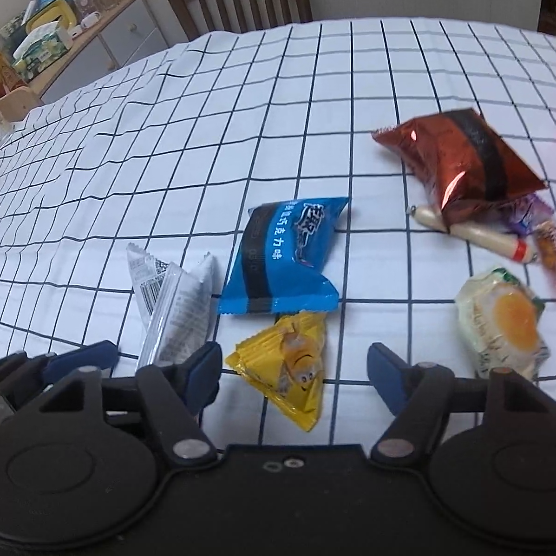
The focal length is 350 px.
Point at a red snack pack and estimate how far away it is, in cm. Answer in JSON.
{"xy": [471, 173], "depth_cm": 16.2}
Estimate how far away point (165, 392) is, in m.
0.078
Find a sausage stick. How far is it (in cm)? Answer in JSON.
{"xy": [510, 246], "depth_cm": 17.9}
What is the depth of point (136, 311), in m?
0.224
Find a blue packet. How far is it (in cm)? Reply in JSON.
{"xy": [285, 240], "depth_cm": 17.5}
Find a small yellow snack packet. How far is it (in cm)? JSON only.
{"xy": [280, 362], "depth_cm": 15.5}
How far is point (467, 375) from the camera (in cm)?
16.3
